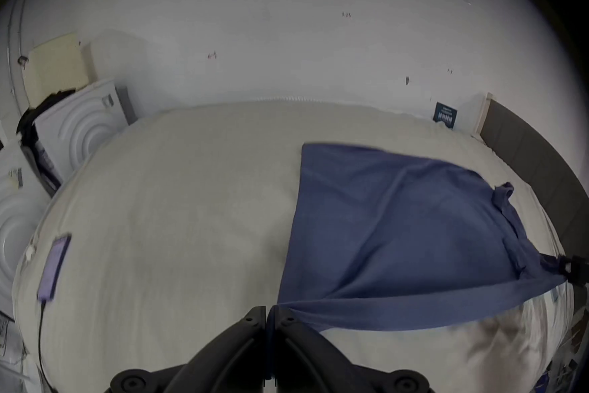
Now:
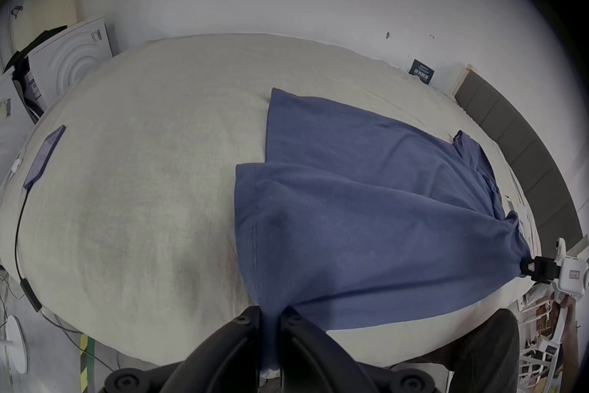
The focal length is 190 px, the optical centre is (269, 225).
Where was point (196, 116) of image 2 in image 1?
[198, 311]
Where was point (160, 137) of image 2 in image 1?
[159, 338]
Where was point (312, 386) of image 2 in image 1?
on the gripper
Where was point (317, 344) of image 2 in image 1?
on the gripper
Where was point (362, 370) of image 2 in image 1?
on the gripper
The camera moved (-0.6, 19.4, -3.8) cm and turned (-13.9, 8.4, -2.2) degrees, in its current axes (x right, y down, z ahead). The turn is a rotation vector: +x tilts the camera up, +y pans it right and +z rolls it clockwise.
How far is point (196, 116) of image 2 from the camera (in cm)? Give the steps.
Same point in image 1: (198, 311)
Lens distortion: too large to triangulate
Estimated depth ≈ 22.3 cm
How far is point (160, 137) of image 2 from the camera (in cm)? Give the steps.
Same point in image 1: (159, 338)
Lens distortion: too large to triangulate
Estimated depth ≈ 20.4 cm
